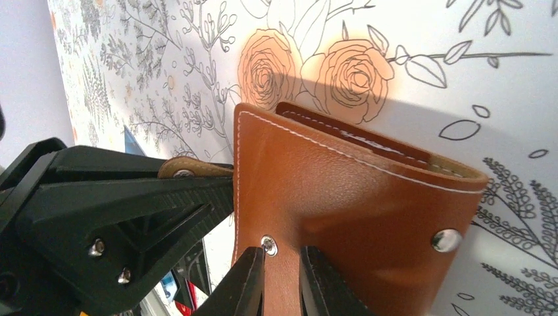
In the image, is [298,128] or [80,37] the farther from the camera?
[80,37]

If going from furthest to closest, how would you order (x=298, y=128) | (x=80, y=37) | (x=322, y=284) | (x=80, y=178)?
1. (x=80, y=37)
2. (x=80, y=178)
3. (x=298, y=128)
4. (x=322, y=284)

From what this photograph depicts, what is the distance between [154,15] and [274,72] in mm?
123

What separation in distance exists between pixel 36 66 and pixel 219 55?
60.2 centimetres

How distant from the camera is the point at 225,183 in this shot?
128 millimetres

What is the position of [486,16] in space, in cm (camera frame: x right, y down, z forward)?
(4.5, -3.1, 6.1)

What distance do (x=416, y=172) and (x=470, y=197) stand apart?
0.01 metres

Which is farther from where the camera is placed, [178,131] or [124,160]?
[178,131]

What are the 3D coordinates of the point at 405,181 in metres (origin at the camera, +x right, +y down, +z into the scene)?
(0.029, 0.005, 0.066)

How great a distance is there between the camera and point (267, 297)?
0.394ft

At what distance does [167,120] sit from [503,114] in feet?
0.63

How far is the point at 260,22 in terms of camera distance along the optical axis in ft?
0.37

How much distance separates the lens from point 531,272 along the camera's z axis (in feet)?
0.21

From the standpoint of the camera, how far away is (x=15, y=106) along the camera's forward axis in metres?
0.54

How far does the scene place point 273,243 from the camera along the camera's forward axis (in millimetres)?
108

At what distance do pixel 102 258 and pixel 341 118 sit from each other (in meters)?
0.11

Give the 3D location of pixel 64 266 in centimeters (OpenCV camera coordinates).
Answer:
(-8.2, 4.0, 10.6)

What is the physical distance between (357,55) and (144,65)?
186mm

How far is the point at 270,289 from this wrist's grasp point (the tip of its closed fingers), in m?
0.03

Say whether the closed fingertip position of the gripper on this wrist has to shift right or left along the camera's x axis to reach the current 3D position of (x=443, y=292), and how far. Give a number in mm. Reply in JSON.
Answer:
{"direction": "right", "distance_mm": 44}

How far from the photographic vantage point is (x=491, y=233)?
68mm

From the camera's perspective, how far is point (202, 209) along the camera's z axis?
136 mm

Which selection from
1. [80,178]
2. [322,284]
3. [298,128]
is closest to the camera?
[322,284]

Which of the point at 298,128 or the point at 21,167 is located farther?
the point at 21,167

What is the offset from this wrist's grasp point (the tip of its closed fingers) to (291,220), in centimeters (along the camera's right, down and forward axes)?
(0.2, -1.3, 0.3)

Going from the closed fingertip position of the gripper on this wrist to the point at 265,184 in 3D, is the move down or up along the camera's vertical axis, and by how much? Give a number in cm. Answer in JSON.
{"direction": "up", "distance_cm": 2.5}

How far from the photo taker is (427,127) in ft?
0.24
